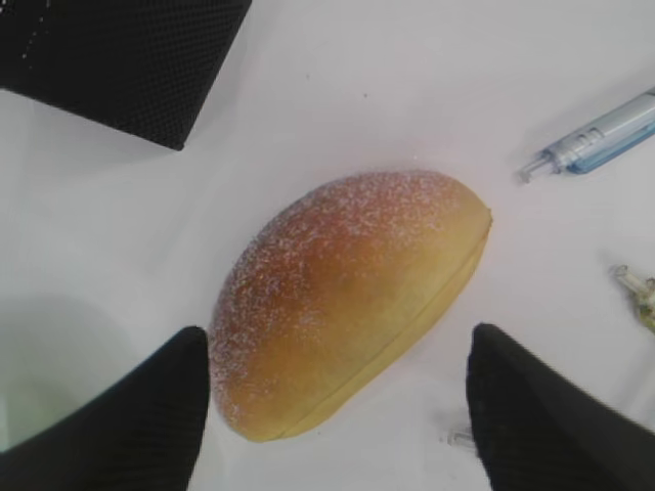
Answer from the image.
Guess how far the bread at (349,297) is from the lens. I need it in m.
0.143
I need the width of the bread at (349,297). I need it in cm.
5.8
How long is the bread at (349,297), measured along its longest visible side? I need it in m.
0.104
